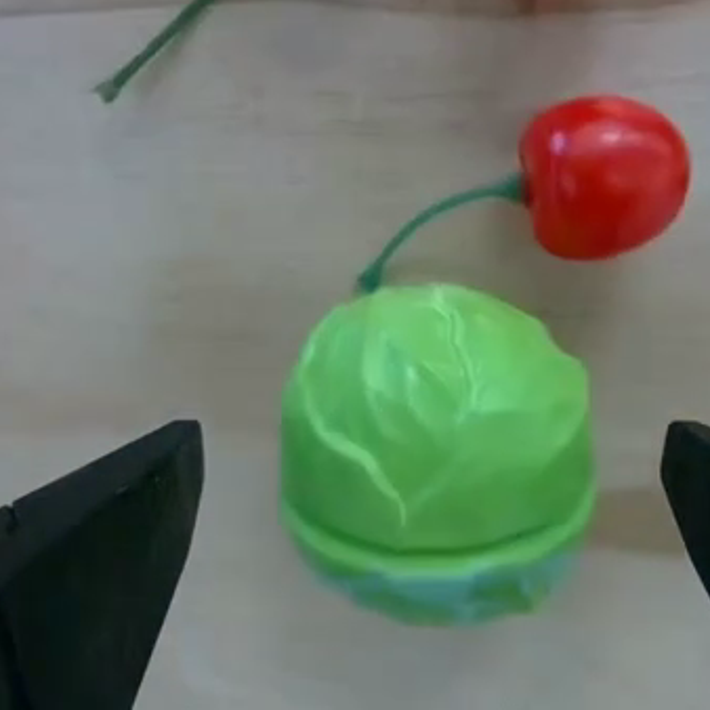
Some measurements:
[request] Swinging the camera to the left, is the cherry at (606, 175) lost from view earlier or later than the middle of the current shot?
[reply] earlier
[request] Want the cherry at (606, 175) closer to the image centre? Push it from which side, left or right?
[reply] right
